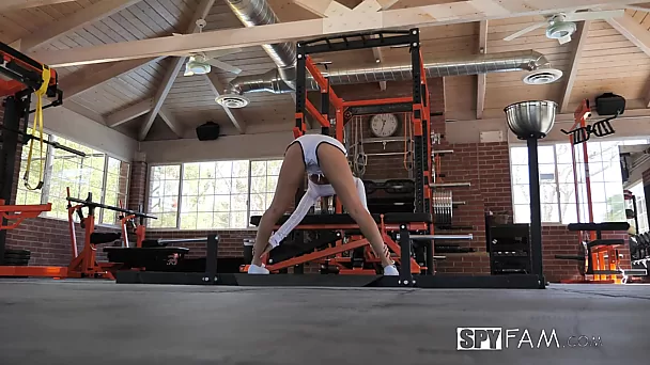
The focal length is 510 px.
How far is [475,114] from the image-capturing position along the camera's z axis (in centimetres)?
830

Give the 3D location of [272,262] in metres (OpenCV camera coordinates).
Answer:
(-0.40, 0.60, 3.87)

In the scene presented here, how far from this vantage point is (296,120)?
4.41 meters

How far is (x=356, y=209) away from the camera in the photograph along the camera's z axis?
2684mm

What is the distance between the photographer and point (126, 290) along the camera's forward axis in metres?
1.82

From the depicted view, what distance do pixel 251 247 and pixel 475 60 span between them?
4066mm

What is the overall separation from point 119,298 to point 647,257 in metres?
9.59

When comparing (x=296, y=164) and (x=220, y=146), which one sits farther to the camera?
(x=220, y=146)

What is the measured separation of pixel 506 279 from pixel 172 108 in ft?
24.6

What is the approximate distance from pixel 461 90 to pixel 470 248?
2.68 metres

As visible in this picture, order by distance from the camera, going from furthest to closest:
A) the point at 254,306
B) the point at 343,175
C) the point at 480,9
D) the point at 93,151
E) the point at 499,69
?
1. the point at 93,151
2. the point at 499,69
3. the point at 480,9
4. the point at 343,175
5. the point at 254,306

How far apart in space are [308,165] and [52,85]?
134 inches

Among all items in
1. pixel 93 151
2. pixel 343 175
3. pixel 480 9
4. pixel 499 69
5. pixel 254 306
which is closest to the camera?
pixel 254 306

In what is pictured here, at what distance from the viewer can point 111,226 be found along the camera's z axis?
28.1ft

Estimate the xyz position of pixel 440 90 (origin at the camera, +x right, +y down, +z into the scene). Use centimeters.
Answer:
(176, -140, 776)

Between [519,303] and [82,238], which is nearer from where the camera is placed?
[519,303]

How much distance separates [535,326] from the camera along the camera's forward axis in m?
0.72

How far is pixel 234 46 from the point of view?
529 centimetres

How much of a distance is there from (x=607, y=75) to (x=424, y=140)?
13.6ft

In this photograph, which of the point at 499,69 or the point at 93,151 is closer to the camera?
the point at 499,69

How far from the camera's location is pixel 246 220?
885 centimetres

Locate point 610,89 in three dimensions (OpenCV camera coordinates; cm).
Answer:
(438, -143, 784)

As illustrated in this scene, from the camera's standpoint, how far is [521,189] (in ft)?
26.2
